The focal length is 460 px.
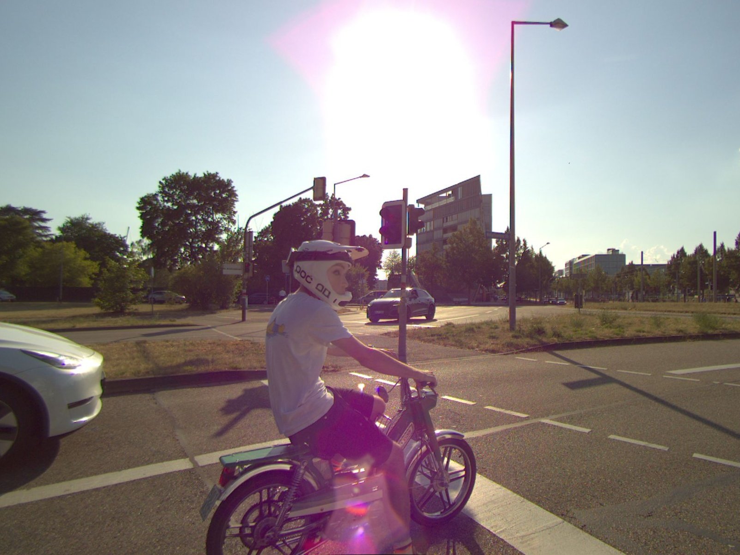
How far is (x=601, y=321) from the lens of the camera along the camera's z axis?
49.5ft

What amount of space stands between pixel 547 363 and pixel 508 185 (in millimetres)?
7310

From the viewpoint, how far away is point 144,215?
69286 millimetres

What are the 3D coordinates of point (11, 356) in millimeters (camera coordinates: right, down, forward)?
(-2752, 582, 3560)

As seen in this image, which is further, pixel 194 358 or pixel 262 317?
pixel 194 358

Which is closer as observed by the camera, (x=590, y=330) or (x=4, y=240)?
(x=590, y=330)

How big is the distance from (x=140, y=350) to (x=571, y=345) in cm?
962

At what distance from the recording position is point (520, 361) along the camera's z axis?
8.50 metres

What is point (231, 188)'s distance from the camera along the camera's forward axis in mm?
73134

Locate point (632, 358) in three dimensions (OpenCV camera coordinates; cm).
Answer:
(527, 156, 902)

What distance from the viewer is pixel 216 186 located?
232ft

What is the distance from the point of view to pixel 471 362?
28.5 feet

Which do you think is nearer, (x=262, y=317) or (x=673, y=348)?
(x=262, y=317)

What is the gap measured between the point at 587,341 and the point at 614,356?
2.60 m

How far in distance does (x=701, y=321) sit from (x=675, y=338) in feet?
11.0

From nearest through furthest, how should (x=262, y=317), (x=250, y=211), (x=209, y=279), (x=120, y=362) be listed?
1. (x=262, y=317)
2. (x=120, y=362)
3. (x=250, y=211)
4. (x=209, y=279)

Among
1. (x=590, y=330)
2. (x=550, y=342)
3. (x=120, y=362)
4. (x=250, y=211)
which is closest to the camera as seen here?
(x=120, y=362)

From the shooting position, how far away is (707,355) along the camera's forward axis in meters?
9.44

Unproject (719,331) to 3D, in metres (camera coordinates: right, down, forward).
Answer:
(10.80, 1.59, 13.81)

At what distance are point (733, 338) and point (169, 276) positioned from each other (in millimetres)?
30396

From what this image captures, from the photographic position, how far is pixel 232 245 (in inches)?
1403

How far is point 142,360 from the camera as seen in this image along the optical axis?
7.95m

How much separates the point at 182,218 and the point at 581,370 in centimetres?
6900
